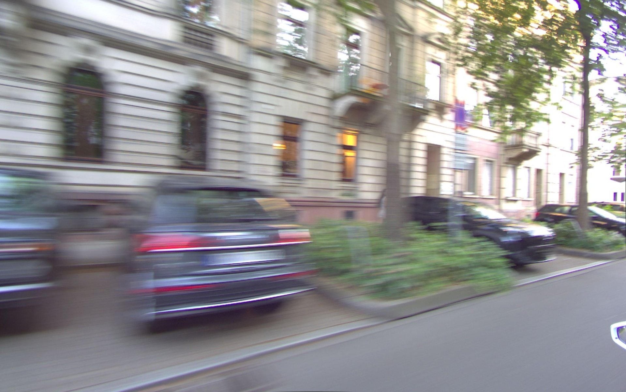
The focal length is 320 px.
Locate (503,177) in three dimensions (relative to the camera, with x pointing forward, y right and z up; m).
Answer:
(18.41, 10.82, 1.15)

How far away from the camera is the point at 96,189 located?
25.5 ft

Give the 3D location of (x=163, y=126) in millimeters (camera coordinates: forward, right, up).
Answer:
(8502, -4018, 1820)

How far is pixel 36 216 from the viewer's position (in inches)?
147

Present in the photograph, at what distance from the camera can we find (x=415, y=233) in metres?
7.09

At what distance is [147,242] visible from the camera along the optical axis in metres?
2.88

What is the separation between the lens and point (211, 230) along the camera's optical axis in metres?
3.06

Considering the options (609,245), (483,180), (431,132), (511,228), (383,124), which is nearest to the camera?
(383,124)

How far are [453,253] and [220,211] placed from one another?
404cm

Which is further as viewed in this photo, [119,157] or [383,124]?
[119,157]

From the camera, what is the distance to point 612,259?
8942 mm

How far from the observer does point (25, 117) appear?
6982mm

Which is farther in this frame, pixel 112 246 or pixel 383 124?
pixel 112 246

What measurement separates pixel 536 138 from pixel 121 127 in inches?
802

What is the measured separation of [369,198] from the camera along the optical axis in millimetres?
12734

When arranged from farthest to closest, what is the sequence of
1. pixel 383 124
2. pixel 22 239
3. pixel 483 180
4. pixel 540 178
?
pixel 540 178 → pixel 483 180 → pixel 383 124 → pixel 22 239

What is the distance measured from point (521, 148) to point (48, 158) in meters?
20.0

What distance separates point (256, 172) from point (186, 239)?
712 centimetres

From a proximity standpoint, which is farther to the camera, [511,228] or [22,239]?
[511,228]

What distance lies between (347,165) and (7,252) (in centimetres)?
1145

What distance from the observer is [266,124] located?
10.1 m

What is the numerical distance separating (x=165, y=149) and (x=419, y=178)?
1034 cm

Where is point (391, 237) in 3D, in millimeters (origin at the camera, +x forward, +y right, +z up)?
(5326, 1254, -631)
